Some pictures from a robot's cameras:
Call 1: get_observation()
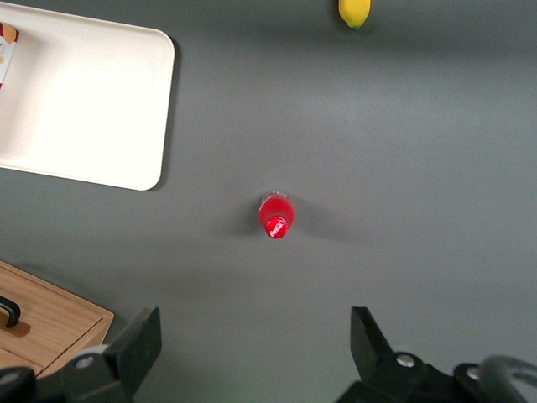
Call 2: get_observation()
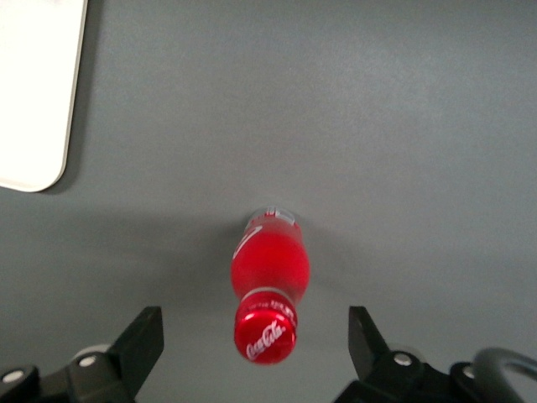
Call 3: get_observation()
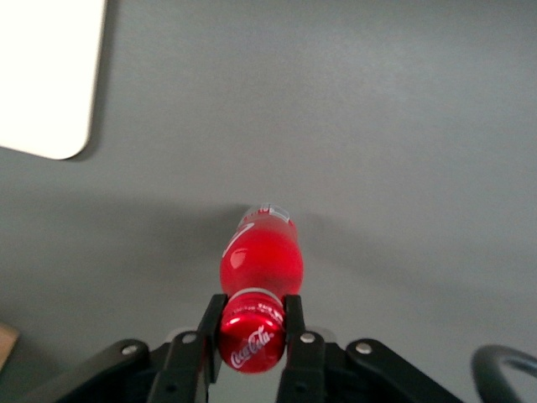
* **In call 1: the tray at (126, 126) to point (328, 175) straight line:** 14.1 in
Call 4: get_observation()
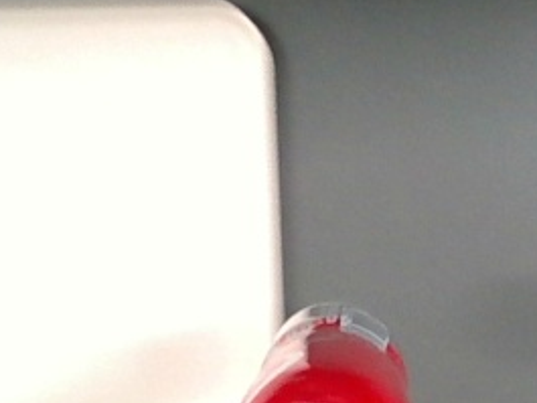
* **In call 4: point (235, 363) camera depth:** 18.3 in
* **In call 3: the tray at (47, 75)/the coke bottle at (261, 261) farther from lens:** the tray
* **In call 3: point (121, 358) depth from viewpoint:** 3.9 in
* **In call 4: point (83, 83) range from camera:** 18.3 in
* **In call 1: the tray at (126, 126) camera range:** 21.6 in
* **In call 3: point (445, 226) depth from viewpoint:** 15.1 in
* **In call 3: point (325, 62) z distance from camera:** 13.8 in
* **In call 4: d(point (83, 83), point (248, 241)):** 5.0 in
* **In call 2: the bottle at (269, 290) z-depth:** 5.6 in
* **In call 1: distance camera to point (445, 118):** 21.9 in
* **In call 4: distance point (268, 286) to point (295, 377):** 11.3 in
